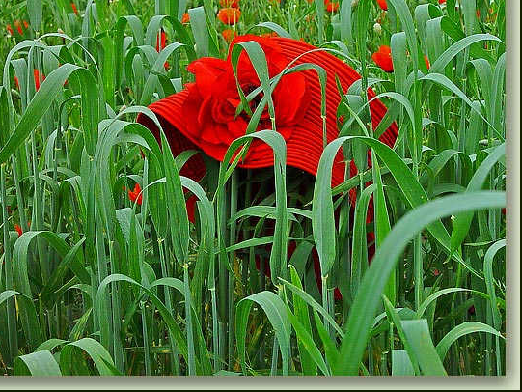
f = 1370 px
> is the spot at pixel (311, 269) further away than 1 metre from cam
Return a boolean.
true
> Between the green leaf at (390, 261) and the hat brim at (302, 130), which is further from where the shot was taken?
the hat brim
